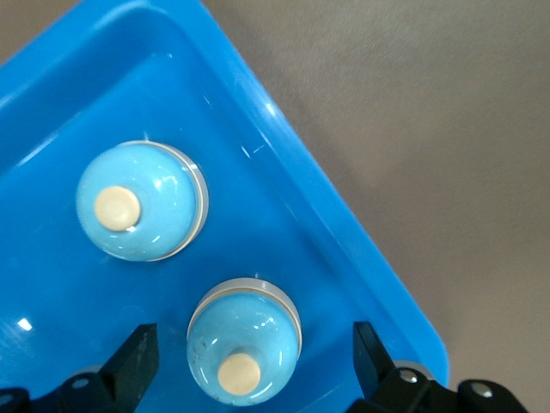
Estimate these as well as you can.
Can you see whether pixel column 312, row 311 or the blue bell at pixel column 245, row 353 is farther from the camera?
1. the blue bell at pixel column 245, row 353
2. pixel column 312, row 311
2.
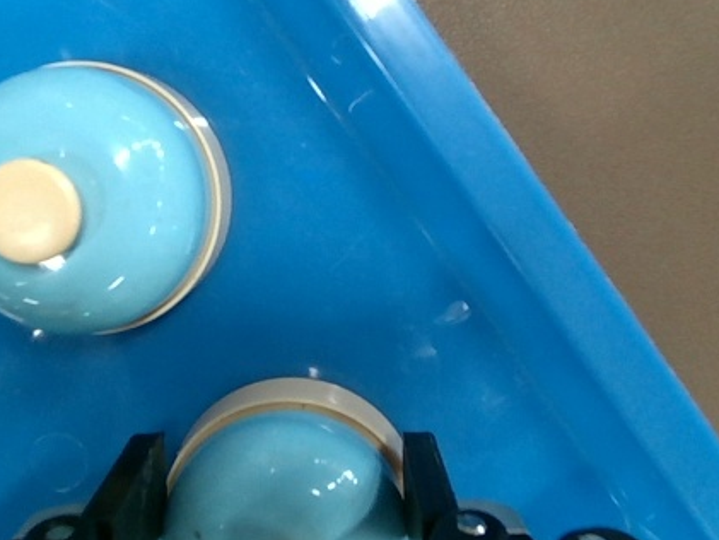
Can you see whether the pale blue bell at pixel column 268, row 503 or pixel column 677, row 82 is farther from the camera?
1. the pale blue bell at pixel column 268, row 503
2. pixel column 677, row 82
2.
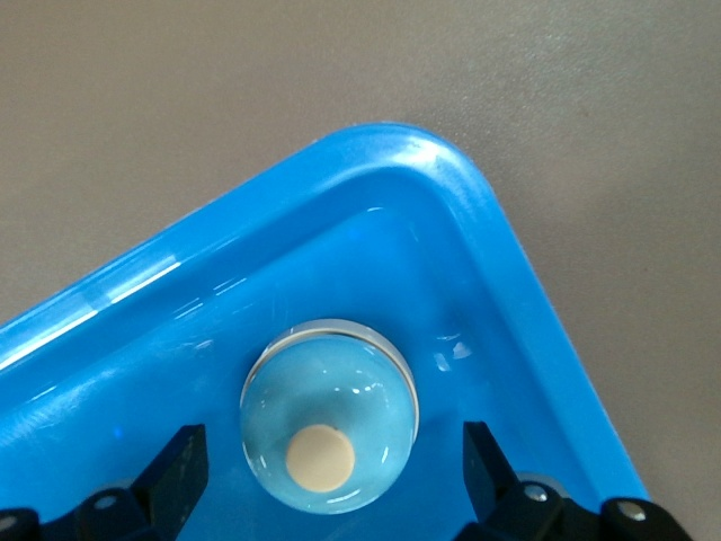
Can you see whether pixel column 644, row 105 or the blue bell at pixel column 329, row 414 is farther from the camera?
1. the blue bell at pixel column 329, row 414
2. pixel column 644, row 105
2.
